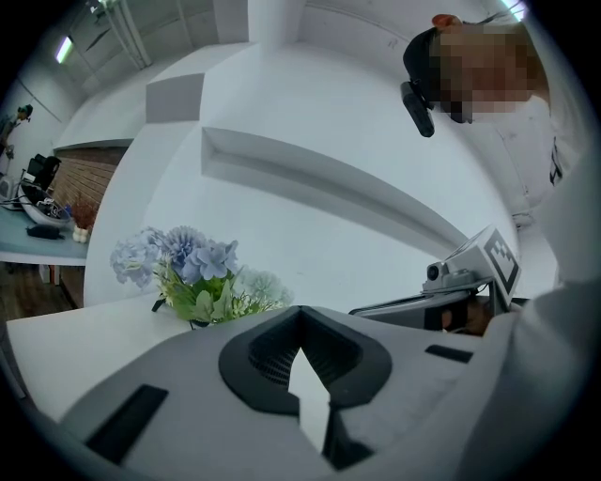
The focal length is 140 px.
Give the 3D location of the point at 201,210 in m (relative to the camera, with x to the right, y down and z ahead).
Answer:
(-0.425, -0.118, 0.543)

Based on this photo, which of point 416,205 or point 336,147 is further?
point 416,205

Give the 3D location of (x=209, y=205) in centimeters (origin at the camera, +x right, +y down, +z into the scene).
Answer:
(-38.7, -14.3, 55.1)

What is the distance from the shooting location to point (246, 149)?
55.2 centimetres

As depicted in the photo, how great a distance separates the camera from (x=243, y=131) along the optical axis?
449 millimetres

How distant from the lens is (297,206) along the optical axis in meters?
0.600

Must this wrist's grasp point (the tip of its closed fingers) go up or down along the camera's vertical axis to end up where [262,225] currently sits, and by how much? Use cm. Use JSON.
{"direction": "up", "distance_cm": 10.3}

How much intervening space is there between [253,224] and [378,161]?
1.923ft

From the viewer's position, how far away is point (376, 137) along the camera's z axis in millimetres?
523

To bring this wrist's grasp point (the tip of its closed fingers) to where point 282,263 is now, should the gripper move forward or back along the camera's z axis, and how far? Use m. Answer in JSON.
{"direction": "forward", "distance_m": 0.448}

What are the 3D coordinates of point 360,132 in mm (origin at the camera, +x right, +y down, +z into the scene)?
(269, -464, 513)

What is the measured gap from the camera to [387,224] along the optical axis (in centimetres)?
65.0

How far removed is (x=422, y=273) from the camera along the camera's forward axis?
64.2cm

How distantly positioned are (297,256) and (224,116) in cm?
67.4

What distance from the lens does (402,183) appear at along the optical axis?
1.651ft

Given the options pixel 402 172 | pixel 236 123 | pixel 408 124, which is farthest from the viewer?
pixel 408 124

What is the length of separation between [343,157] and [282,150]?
0.240m

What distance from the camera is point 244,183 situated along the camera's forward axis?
586 millimetres

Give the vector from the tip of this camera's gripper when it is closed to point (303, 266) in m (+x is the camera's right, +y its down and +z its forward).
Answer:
(0.011, 0.061, 0.457)

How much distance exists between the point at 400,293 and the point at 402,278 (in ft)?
0.255

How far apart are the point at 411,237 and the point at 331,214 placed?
1.614 ft

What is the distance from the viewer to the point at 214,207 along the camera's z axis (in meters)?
0.553

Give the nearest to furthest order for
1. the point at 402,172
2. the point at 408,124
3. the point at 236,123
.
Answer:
1. the point at 236,123
2. the point at 402,172
3. the point at 408,124

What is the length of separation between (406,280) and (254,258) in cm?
74.9

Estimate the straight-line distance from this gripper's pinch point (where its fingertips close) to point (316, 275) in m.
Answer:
0.474

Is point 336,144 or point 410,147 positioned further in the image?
point 410,147

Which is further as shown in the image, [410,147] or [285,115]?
[410,147]
